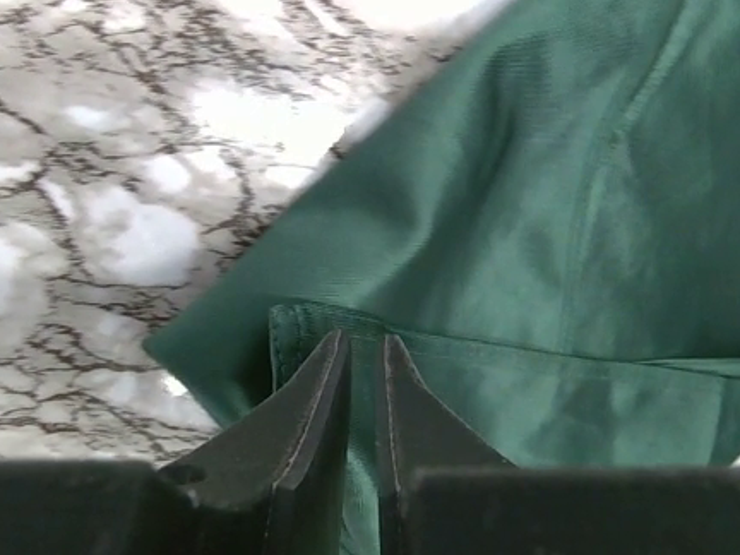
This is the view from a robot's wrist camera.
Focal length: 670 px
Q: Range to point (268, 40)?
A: 17 cm
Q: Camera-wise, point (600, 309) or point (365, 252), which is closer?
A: Point (365, 252)
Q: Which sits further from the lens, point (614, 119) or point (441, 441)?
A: Point (614, 119)
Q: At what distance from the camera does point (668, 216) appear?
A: 26 cm
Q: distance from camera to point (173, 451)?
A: 18 cm
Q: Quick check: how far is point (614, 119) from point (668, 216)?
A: 6 cm
